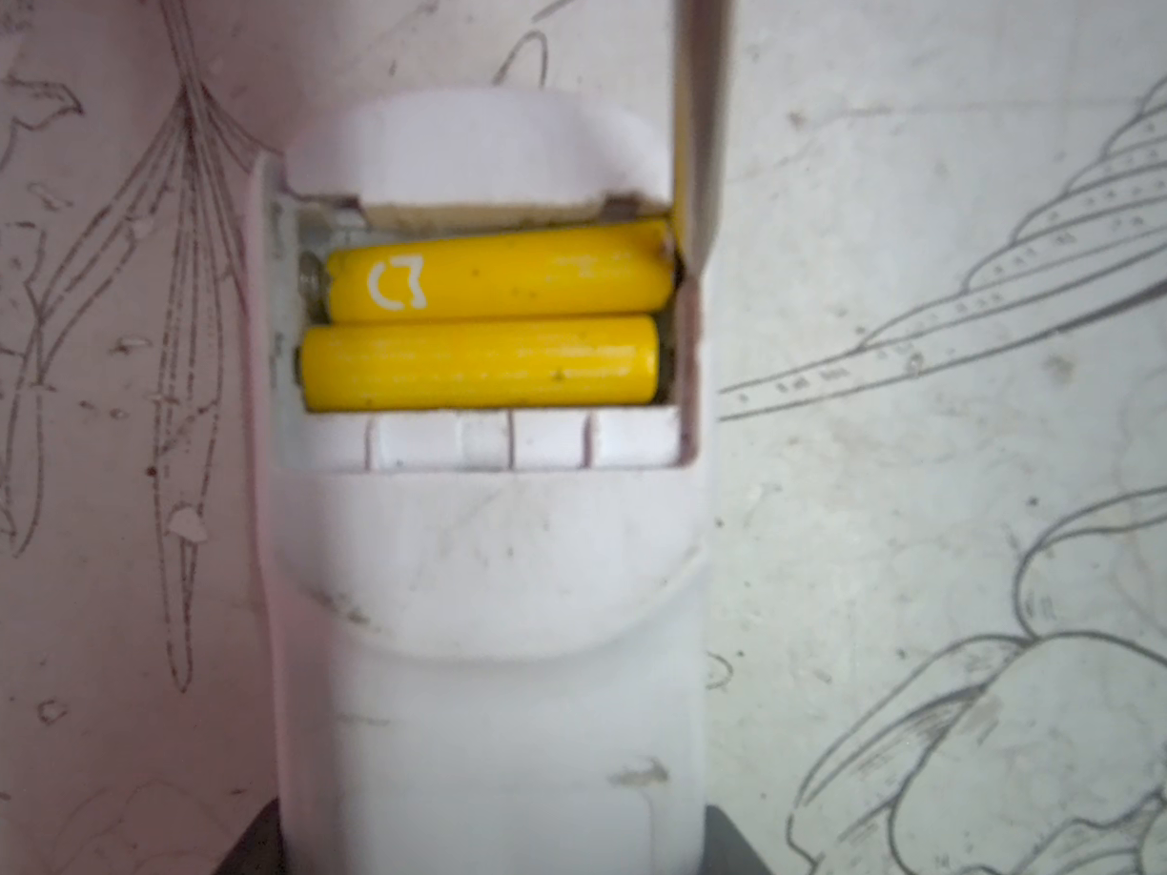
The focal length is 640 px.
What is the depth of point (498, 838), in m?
0.079
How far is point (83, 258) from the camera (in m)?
0.096
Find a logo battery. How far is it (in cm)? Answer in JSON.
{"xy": [497, 279], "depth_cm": 7.7}
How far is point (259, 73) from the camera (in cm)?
9.1
